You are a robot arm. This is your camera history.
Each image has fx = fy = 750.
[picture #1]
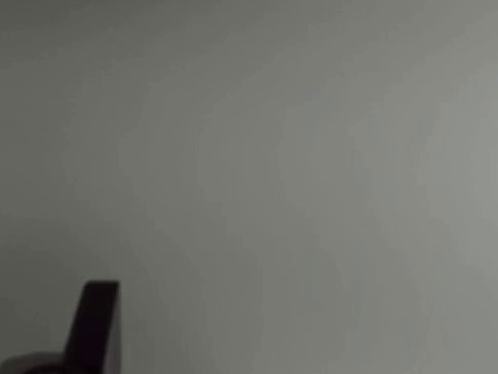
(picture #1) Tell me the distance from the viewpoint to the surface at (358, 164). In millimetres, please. 456 mm.
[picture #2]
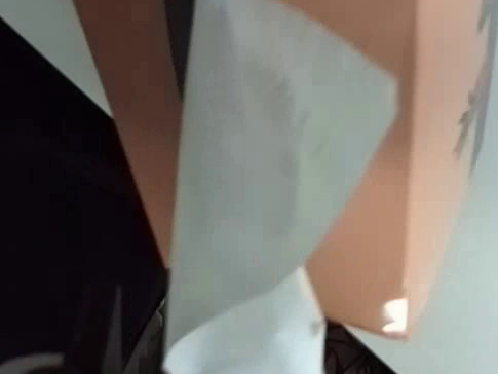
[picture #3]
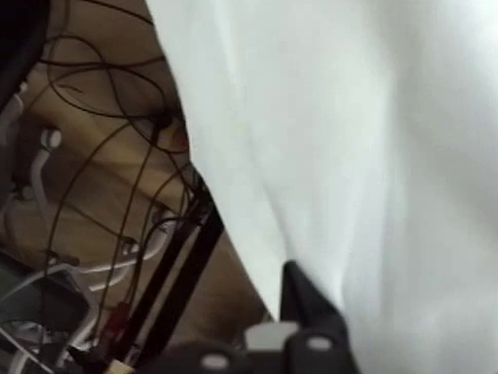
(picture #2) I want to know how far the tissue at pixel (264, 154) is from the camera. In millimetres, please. 173 mm.
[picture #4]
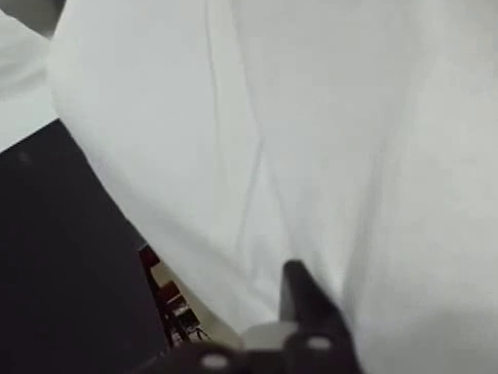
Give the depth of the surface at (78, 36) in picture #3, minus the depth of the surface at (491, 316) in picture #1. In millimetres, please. 1367 mm.
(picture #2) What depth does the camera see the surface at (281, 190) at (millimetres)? 170 mm.
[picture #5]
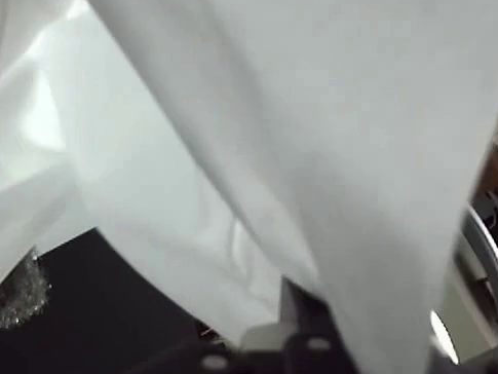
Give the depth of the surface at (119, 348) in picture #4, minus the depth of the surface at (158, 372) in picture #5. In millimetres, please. 560 mm.
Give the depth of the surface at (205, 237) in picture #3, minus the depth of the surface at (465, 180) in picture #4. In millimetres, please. 2052 mm.
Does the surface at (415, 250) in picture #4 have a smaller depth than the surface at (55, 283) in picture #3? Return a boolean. True
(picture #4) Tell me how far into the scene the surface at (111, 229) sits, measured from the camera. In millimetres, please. 680 mm.
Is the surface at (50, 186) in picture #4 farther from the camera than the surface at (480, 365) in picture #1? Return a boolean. True
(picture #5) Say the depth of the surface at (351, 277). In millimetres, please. 126 mm.
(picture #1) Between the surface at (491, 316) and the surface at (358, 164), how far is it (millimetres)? 132 mm.
